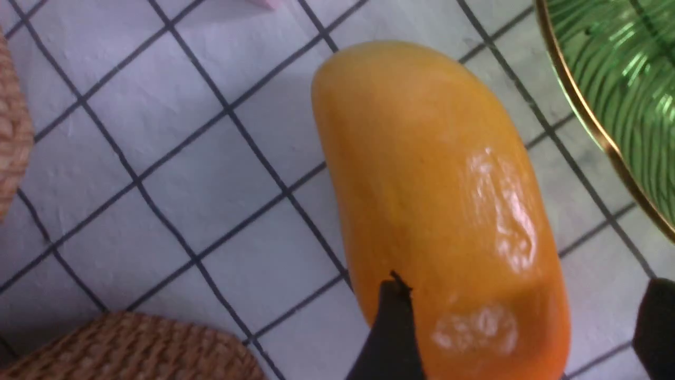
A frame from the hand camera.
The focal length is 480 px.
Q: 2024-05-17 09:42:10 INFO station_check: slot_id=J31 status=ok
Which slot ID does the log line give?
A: The log line gives the slot ID as J31.
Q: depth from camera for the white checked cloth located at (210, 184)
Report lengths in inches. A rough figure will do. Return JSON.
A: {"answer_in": 8}
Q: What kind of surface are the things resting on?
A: A white surface with dark grid lines
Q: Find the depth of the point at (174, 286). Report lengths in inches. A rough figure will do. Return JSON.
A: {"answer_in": 8}
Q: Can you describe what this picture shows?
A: A glossy orange, rounded oblong object that looks like a mango lies on a white surface with a dark grid pattern. Brown woven items are partly visible on the left, and a shiny green ribbed dish with a gold rim is at the upper right. Dark shapes, probably the gripper's fingers, poke in at the bottom.
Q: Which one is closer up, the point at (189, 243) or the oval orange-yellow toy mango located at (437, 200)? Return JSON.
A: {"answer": "oval orange-yellow toy mango located at (437, 200)"}
